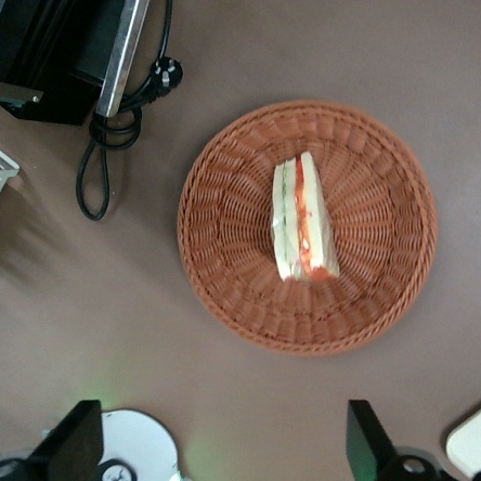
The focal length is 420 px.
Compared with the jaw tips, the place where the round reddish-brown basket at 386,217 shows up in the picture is higher.
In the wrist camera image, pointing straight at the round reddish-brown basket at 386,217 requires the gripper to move up.
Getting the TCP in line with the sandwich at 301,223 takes 2 inches to the right and 2 inches up.
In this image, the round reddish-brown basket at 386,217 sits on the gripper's right.
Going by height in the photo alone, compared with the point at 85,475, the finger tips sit higher.
